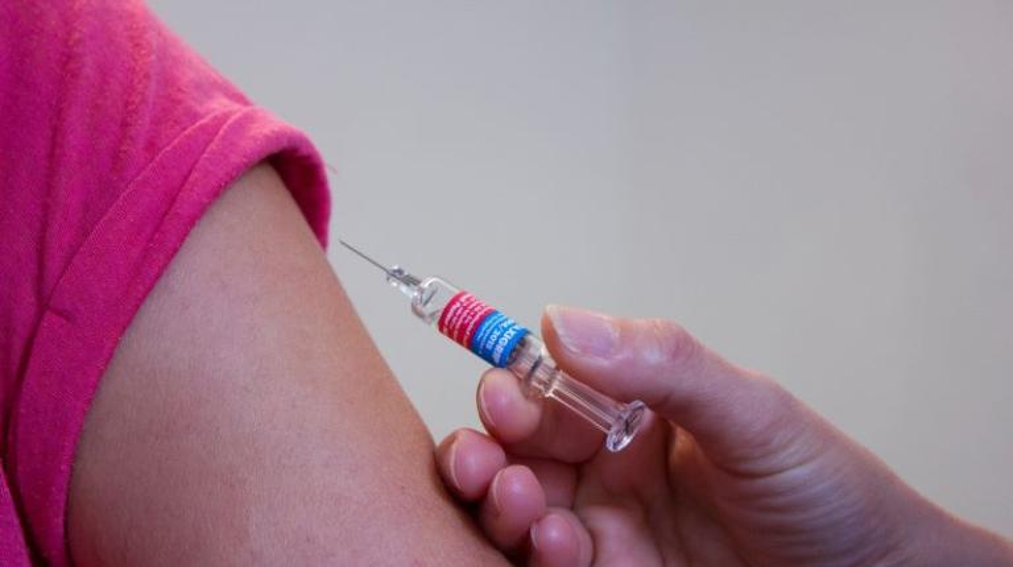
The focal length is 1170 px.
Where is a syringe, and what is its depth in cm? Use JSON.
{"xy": [511, 351], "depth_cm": 29.5}
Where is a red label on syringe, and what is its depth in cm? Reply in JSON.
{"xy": [480, 328], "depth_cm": 29.0}
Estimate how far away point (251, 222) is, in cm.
25.7
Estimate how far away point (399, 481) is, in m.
0.256
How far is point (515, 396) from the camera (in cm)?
30.7
